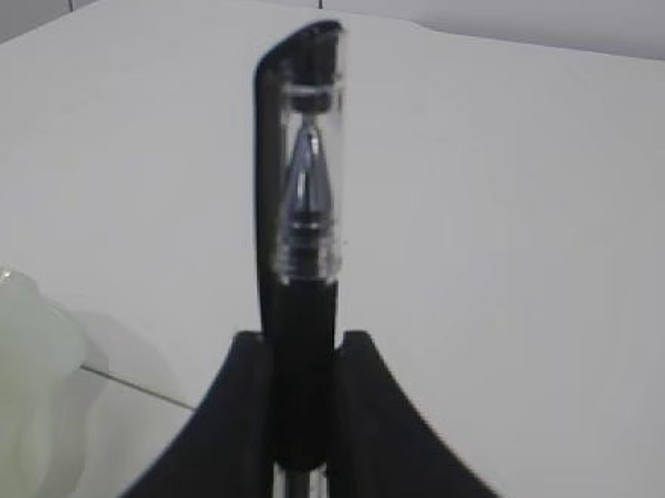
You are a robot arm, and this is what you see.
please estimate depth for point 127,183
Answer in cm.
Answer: ~57.9 centimeters.
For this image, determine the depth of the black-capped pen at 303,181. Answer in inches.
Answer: ~4.1 inches.
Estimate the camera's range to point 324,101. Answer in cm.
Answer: ~10.2 centimeters.
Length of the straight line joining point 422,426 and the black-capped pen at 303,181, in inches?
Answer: ~1.5 inches.
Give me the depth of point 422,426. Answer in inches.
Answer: ~3.5 inches.
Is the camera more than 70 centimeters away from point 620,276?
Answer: No.
